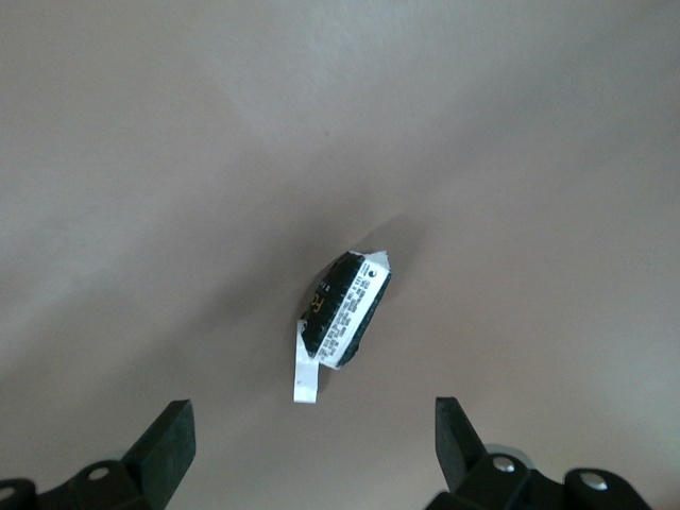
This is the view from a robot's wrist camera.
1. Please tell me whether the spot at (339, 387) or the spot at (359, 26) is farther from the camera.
the spot at (339, 387)
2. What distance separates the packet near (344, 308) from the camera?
roughly 27.4 centimetres
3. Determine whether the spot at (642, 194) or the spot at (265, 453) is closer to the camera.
the spot at (642, 194)
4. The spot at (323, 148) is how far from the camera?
roughly 28.1 centimetres
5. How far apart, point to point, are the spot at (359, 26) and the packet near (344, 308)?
roughly 18.1 centimetres
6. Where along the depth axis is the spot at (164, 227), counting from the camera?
roughly 29.3 centimetres
